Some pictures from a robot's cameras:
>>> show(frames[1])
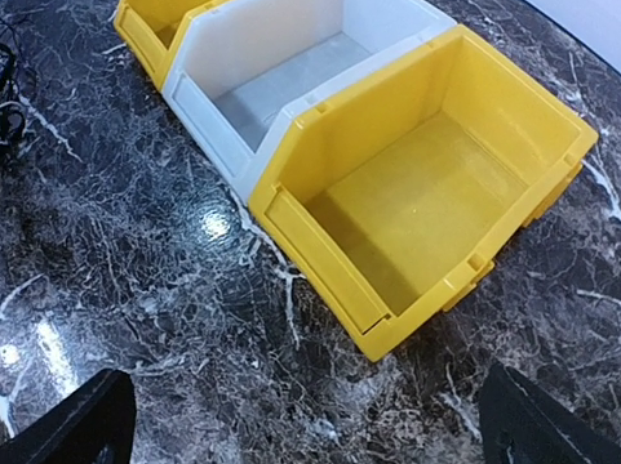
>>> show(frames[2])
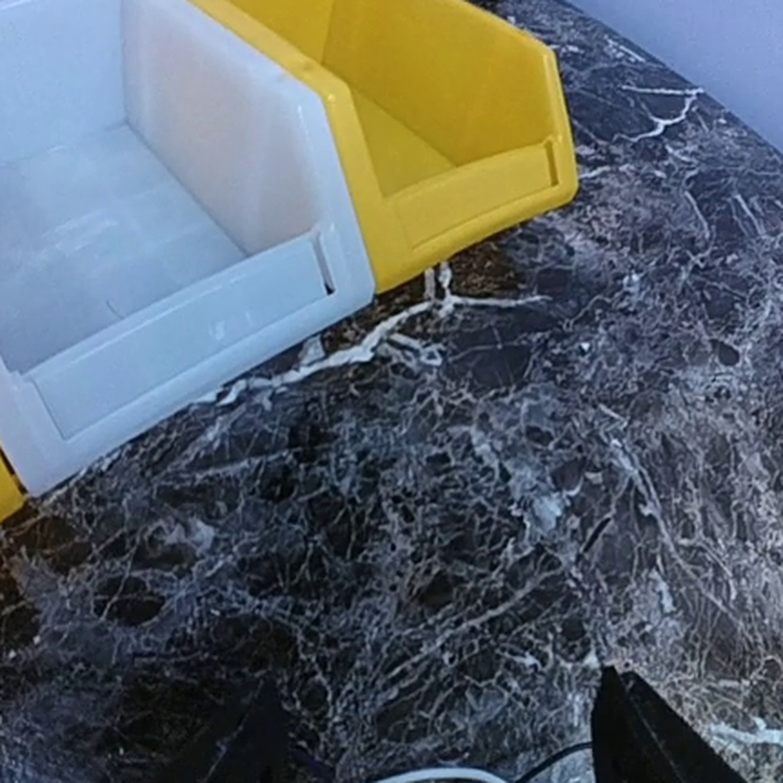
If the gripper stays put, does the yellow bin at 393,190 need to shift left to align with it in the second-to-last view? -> yep
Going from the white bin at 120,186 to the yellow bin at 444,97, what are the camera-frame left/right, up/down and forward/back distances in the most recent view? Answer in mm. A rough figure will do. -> right by 138 / up by 52 / forward by 41
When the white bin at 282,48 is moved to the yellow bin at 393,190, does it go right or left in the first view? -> right
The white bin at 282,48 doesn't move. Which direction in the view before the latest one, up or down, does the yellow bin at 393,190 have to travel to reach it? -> up
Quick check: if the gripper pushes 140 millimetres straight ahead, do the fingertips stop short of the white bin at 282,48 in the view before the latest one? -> yep
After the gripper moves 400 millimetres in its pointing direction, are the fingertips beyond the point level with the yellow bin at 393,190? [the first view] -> yep
